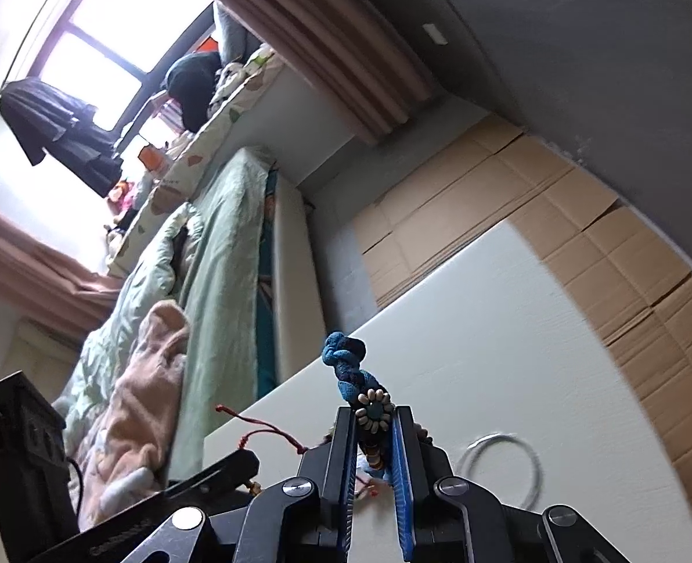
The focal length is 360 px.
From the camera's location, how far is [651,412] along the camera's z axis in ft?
1.30

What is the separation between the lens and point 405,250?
1.07 m

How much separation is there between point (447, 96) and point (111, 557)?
1757 mm

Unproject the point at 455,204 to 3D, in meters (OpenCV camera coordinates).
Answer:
(0.322, -0.236, 1.024)

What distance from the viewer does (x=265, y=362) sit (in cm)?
69.5

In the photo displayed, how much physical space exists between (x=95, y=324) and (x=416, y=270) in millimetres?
2056

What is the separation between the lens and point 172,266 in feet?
2.93

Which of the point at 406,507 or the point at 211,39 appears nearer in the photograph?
the point at 406,507

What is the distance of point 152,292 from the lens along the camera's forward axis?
0.82 metres

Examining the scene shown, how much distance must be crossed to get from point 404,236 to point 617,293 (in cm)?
67.1

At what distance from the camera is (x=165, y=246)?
0.92m

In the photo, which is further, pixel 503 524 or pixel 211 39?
pixel 211 39

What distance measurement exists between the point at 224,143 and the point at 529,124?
1.28 metres

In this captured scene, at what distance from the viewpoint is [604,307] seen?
0.56 metres

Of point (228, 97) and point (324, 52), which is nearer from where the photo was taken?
point (324, 52)

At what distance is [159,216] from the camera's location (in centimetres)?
168.5

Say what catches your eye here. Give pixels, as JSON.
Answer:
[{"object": "blue braided bracelet", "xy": [351, 373]}]

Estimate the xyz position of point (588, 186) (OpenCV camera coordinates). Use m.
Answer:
(0.586, -0.256, 0.713)
